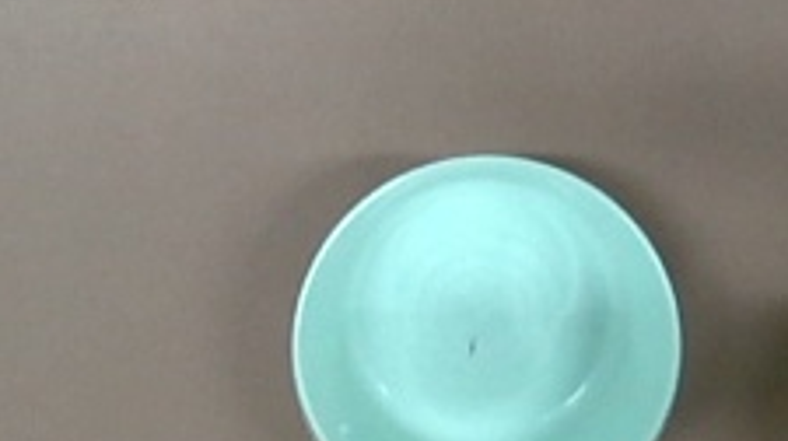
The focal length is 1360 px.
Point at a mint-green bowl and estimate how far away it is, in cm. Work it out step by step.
Location: (488, 309)
Opposite edges: (295, 348), (677, 348)
Span in pixels = 677 - 295 = 382 px
True span ≈ 12.2 cm
Distance from the camera = focal length * true span / span in pixels = 1360 * 12.2 / 382 = 43.4 cm
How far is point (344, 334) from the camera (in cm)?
45.4
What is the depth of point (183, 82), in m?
0.453
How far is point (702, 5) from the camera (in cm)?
45.1
